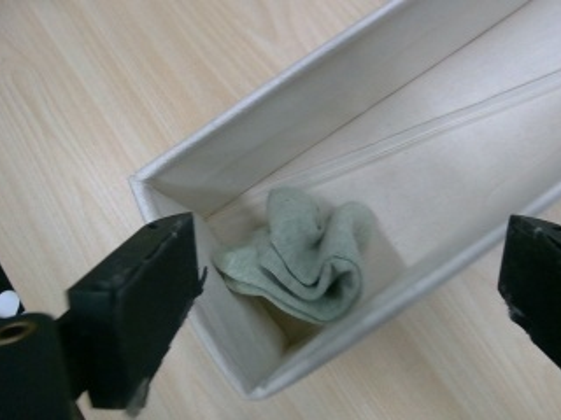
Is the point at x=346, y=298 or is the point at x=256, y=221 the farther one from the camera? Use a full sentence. From the camera's viewpoint, the farther of the point at x=346, y=298 and the point at x=256, y=221 is the point at x=256, y=221.
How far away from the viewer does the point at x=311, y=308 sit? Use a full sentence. In camera coordinates, the point at x=311, y=308 has a depth of 19.7 cm.
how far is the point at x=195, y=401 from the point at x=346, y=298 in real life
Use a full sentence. Between the point at x=346, y=298 and the point at x=195, y=401, the distance is 11.7 cm.
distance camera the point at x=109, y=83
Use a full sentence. As far as I can tell, the point at x=109, y=83 is 28.4 cm from the camera.
